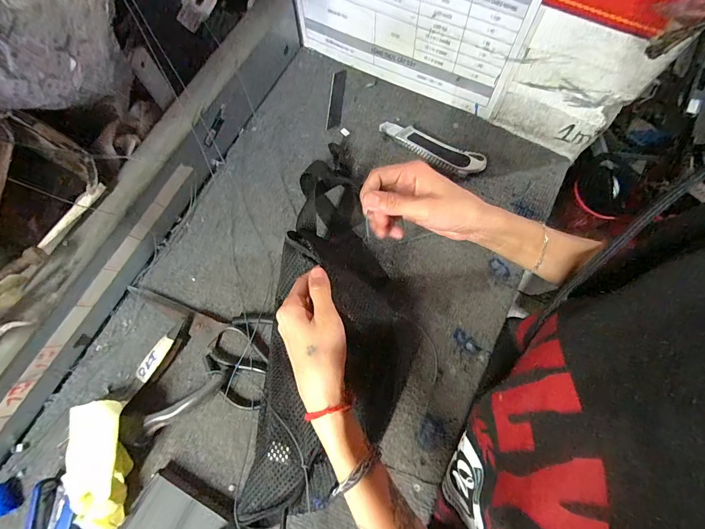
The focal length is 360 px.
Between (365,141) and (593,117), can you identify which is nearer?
(593,117)

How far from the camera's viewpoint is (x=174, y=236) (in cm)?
45.3

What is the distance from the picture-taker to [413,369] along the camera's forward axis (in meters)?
0.401

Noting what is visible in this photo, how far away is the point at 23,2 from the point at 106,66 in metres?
0.070

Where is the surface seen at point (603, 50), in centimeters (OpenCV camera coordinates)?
(24.6, -21.0, 34.9)

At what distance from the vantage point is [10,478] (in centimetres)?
36.8

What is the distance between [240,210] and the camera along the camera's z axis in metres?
0.466

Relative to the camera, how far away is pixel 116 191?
1.239 feet

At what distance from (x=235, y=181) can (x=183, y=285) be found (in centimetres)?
15.1

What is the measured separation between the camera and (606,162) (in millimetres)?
1225

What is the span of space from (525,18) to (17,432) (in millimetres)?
675

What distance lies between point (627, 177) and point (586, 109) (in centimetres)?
108.0

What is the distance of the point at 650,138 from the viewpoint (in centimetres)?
110.2

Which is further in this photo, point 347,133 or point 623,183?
point 623,183

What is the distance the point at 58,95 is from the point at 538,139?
0.540m

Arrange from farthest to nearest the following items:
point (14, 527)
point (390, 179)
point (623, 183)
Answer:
point (623, 183) > point (14, 527) > point (390, 179)

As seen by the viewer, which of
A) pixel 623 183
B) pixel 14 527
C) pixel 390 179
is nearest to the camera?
pixel 390 179

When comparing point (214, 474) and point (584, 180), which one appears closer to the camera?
point (214, 474)

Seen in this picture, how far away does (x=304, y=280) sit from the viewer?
327 millimetres

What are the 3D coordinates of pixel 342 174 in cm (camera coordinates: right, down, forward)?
(-1.2, -11.4, 45.1)

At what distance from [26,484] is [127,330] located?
175 mm

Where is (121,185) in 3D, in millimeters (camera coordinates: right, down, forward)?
(-246, -84, 380)

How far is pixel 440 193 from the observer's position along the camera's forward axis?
0.311 meters
